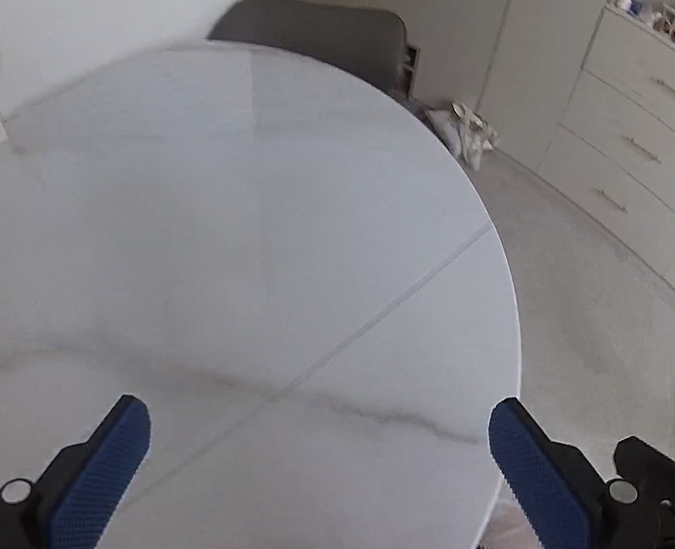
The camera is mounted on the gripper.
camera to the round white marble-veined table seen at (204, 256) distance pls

Close to 442 millimeters.

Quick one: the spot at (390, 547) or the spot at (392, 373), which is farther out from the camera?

Probably the spot at (392, 373).

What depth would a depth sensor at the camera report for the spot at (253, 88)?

Around 681 millimeters.

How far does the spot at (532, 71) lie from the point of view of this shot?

Depth: 1543 millimeters.

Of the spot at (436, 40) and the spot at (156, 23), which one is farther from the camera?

I think the spot at (436, 40).

